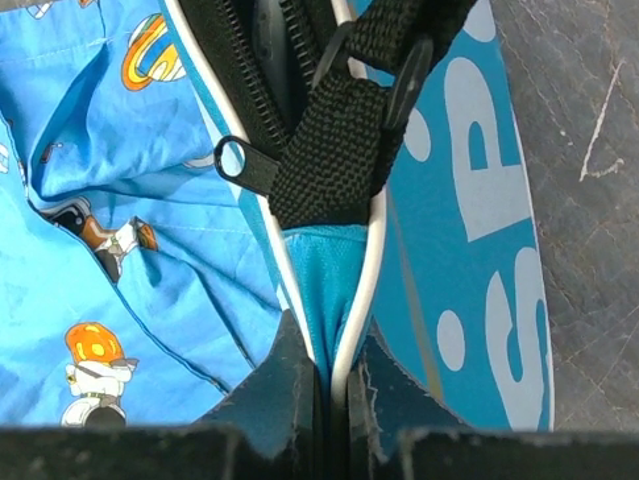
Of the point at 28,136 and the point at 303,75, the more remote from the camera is the point at 28,136.
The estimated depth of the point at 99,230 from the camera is 32.4 cm.
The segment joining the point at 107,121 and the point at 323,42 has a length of 25.3 cm.
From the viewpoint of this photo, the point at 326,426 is 9.2 cm away.
